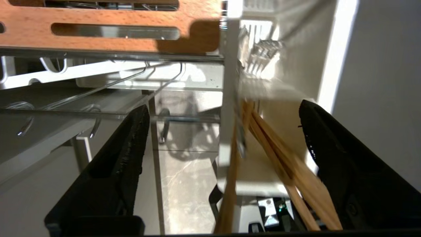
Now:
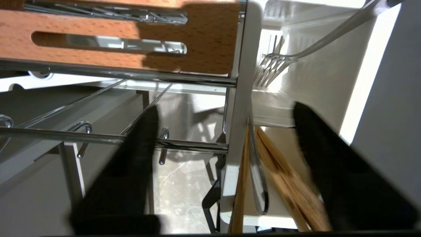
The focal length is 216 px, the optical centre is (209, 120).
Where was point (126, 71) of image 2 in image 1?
[130, 53]
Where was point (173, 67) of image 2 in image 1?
[169, 48]
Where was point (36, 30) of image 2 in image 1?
[54, 22]
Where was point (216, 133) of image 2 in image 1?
[221, 131]
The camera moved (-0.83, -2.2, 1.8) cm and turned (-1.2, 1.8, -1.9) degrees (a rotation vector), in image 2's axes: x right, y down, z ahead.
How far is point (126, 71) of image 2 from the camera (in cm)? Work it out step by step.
Same point in image 1: (130, 53)
Lens distortion: small
Corrected for the turn = (130, 53) rotated by (1.2, -1.8, 1.9) degrees = (124, 44)
Shift in y = 44 − 71 = -27 px
Pixels from centre = 44 − 120 = -76 px
Depth = (focal length × move down − pixels from centre × move ahead) / shift = (216 × (-2.2) − (-76) × 1.8) / (-27) = (-475.2 − (-136.8)) / (-27) = -338.4 / (-27) = 12.5 cm
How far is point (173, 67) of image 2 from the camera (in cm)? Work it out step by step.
Same point in image 1: (169, 48)
Lens distortion: small
Corrected for the turn = (169, 48) rotated by (1.2, -1.8, 1.9) degrees = (164, 41)
Shift in y = 41 − 67 = -26 px
Pixels from centre = 41 − 120 = -79 px
Depth = (focal length × move down − pixels from centre × move ahead) / shift = (216 × (-2.2) − (-79) × 1.8) / (-26) = (-475.2 − (-142.2)) / (-26) = -333 / (-26) = 12.8 cm
